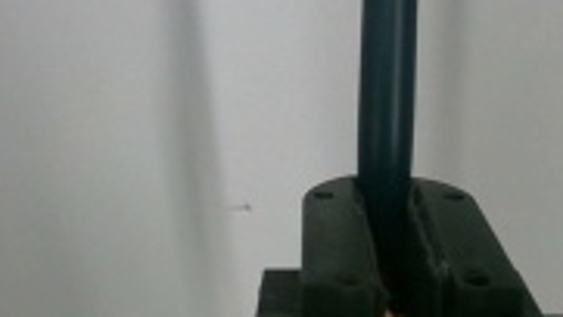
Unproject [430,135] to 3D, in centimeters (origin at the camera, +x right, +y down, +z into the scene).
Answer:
(4.0, -0.6, 17.9)

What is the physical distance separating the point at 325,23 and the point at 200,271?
0.07m

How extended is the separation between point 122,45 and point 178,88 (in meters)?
0.02

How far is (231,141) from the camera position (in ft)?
0.58

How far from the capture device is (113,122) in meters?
0.17

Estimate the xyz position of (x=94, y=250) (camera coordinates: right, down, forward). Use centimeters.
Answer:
(-5.0, 2.5, 18.3)

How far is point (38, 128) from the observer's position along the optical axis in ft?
0.57

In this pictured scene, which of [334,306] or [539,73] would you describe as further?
[539,73]

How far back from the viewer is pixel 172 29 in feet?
0.56

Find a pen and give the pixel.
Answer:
[390,7]

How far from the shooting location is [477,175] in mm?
182

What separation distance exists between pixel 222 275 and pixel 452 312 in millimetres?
121

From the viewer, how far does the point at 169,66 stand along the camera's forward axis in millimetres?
172

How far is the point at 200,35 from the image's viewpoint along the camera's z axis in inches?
6.73

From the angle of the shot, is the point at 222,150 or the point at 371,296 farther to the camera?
the point at 222,150

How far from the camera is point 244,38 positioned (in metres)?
0.17

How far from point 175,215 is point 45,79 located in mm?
47
